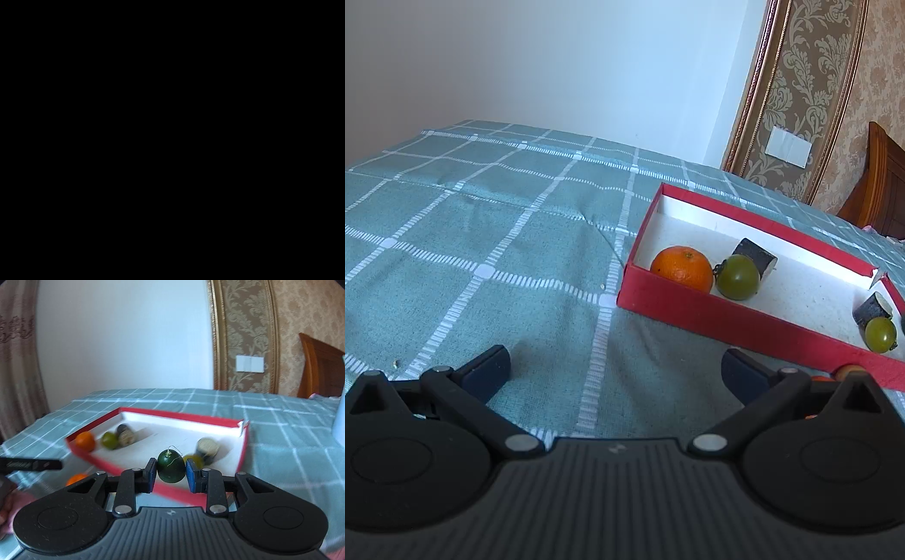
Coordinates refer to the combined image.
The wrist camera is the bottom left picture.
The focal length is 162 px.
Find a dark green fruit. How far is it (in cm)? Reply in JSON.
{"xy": [171, 469], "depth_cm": 13.2}
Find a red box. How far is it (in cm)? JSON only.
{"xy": [243, 450], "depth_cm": 21.4}
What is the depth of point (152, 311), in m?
0.738
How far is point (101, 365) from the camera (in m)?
0.889
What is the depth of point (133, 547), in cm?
3.7
